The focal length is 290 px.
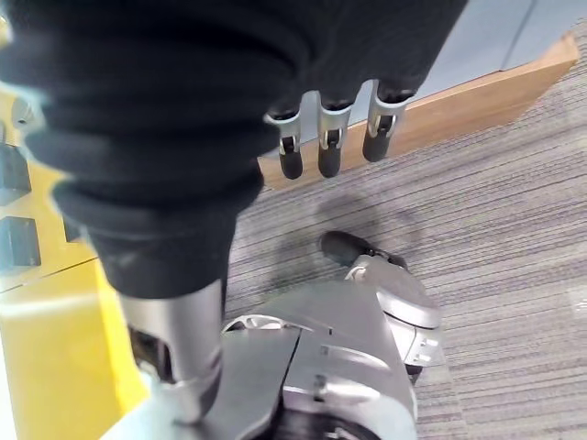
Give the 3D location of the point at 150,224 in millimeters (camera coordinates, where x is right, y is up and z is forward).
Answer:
(-36, 3, 81)

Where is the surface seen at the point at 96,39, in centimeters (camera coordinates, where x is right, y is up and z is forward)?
(-2.9, 3.1, 4.6)

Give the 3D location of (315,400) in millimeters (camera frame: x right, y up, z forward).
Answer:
(20, -94, 164)

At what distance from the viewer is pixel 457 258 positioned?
2.104 feet

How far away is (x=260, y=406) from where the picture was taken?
14.9 cm

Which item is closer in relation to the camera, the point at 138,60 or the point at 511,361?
the point at 138,60

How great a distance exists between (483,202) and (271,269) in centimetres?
50.6

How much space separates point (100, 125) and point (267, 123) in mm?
39

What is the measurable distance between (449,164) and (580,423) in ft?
1.958

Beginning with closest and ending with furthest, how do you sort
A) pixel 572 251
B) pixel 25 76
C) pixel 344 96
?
pixel 25 76 < pixel 344 96 < pixel 572 251

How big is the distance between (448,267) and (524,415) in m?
0.349

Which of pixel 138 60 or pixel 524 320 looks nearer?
pixel 138 60

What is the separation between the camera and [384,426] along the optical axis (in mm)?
162

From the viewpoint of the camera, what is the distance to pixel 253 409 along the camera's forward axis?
0.146m

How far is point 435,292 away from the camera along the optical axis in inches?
25.77

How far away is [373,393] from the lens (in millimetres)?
170

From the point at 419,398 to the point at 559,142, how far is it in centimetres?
62.5

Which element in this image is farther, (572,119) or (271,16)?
(572,119)

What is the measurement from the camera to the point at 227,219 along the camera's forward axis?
9.5 cm

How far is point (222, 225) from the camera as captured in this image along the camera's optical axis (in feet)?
0.311

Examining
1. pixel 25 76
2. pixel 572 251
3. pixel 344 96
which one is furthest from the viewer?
pixel 572 251

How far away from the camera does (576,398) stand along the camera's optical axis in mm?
578

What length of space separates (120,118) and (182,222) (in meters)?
0.031
